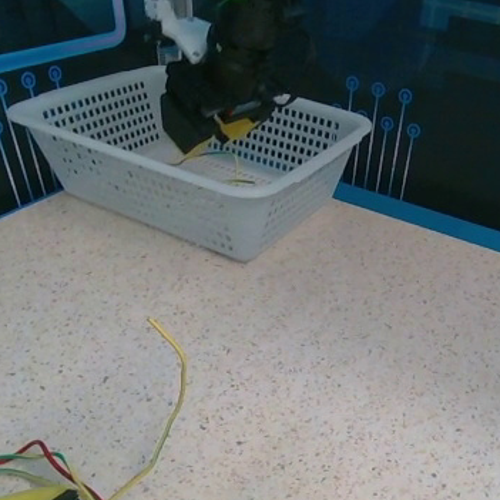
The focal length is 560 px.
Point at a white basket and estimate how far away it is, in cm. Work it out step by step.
Position in the image: (99, 158)
Opposite edges: (13, 105), (329, 196)
Span in the image = √((329 − 13)² + (196 − 105)²) = 329 px
Actual span ≈ 36.7 cm
Depth = focal length × actual span ÷ span in the image = 560 × 36.7 ÷ 329 = 62.5 cm
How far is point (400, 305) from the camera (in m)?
0.56
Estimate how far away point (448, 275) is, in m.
0.61
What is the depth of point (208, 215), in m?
0.55
